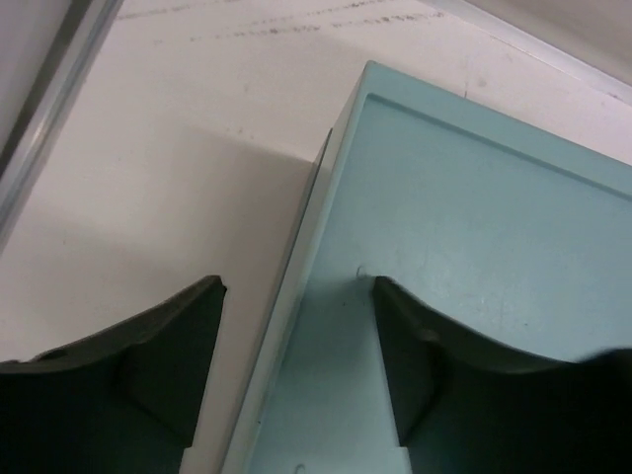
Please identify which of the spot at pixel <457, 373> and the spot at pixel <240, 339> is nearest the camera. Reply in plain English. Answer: The spot at pixel <457, 373> is closer to the camera.
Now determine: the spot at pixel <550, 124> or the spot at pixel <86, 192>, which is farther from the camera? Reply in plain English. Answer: The spot at pixel <550, 124>.
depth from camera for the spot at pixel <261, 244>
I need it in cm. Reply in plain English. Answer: It's about 30.9 cm away.
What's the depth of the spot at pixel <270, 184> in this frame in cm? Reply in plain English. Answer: It's about 31.3 cm away.
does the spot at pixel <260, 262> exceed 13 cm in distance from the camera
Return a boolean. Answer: True
